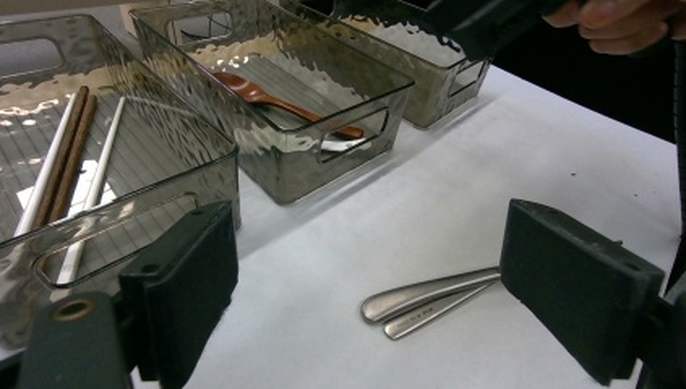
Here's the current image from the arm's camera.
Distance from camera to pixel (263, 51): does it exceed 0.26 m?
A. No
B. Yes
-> B
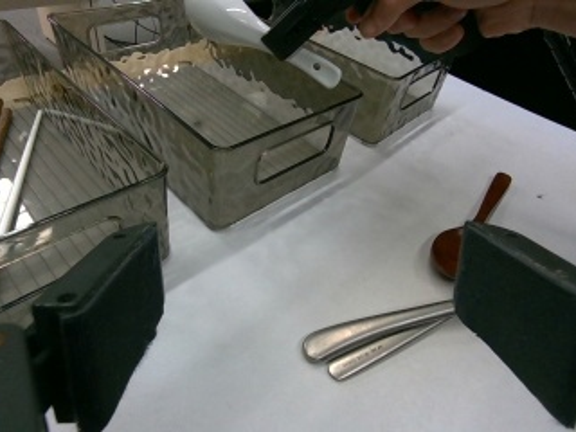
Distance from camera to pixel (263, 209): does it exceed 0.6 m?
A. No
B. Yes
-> A
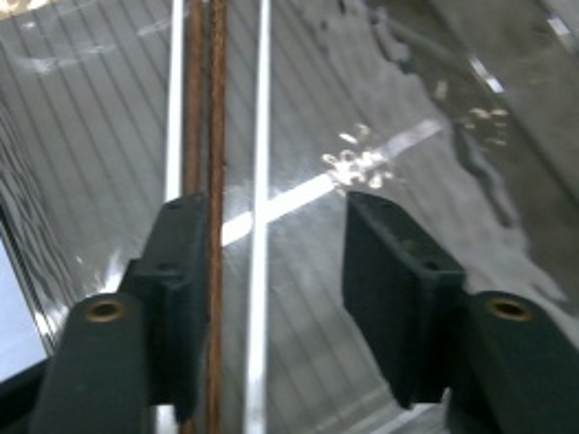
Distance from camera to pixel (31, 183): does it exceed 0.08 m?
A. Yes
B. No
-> A
